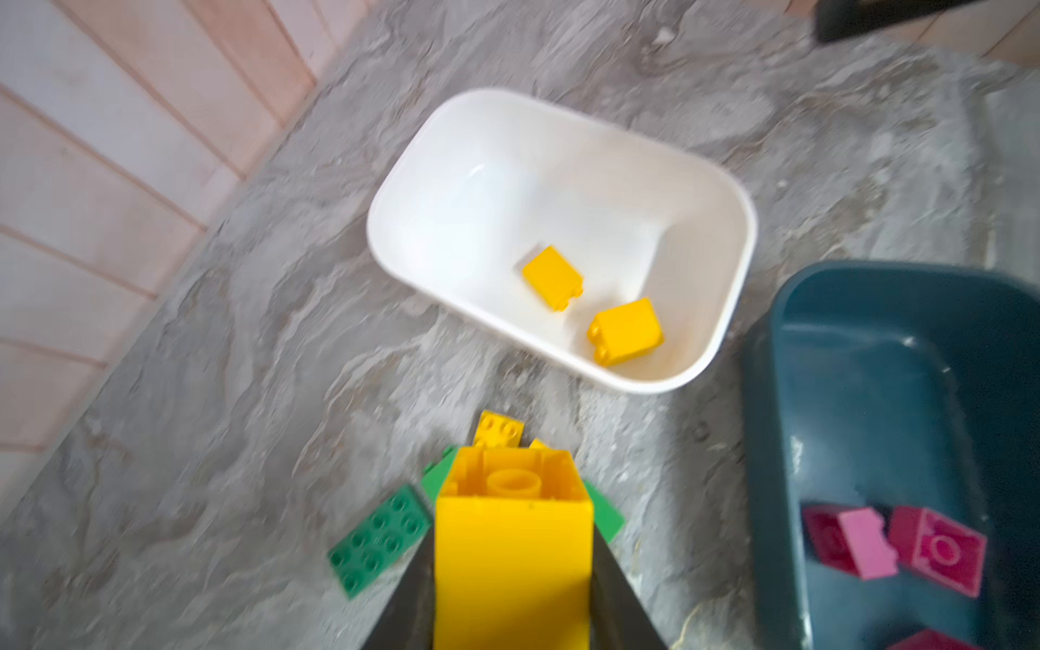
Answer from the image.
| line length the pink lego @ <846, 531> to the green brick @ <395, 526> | 267mm |
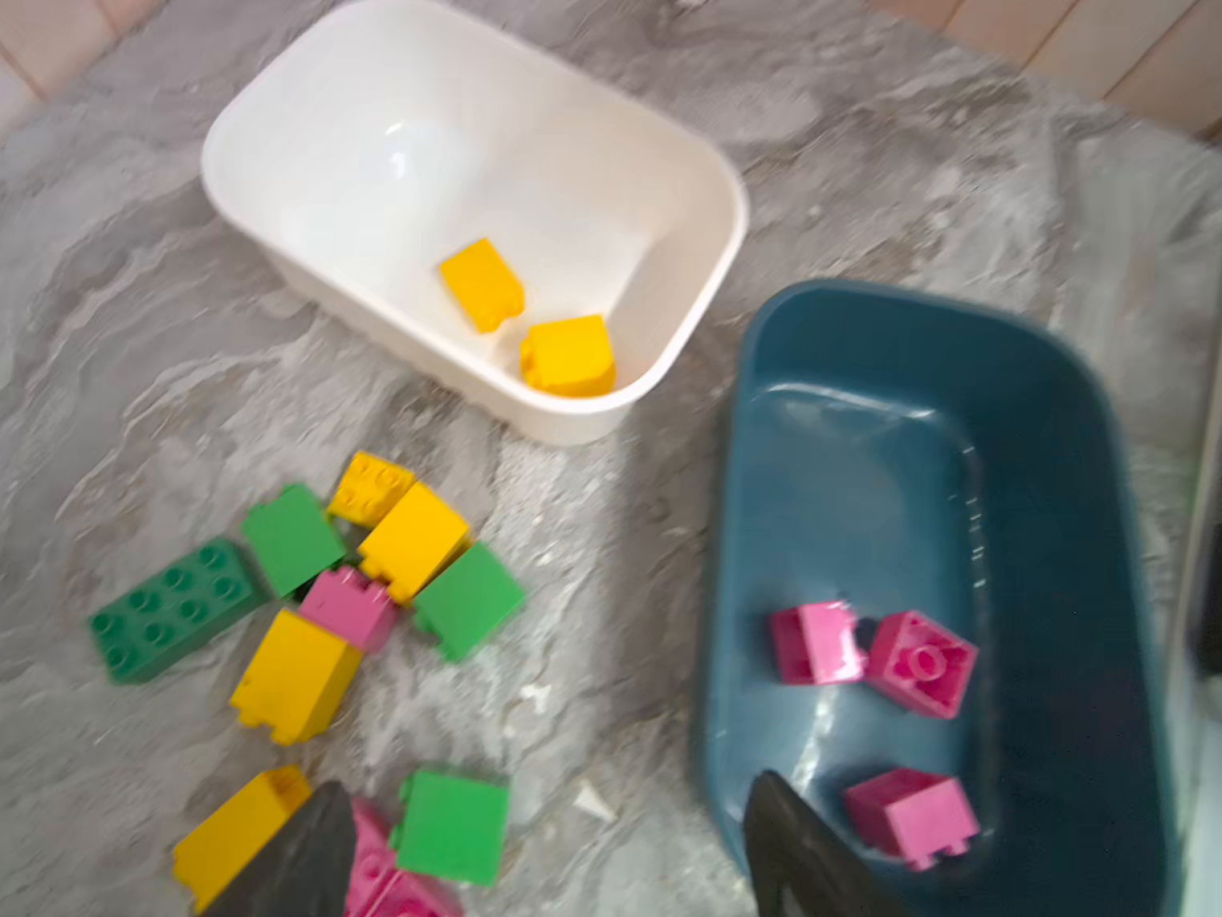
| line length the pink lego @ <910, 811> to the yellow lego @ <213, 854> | 268mm |
